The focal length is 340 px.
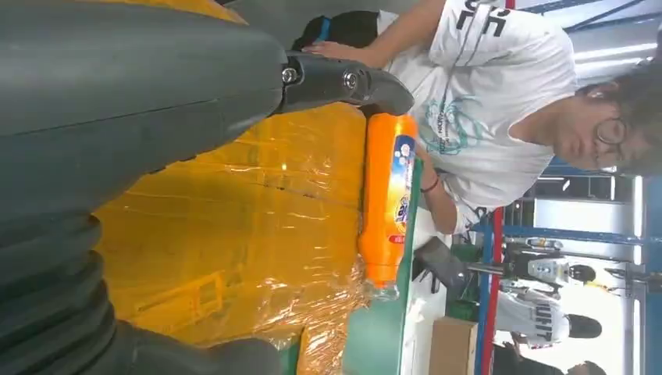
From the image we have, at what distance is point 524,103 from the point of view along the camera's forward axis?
688 mm

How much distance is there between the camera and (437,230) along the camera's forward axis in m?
1.000

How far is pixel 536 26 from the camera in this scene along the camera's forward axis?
2.074ft

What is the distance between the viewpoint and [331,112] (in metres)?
0.445

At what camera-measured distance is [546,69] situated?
0.652 m

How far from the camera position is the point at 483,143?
2.511ft

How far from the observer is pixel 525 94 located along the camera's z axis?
0.679 m
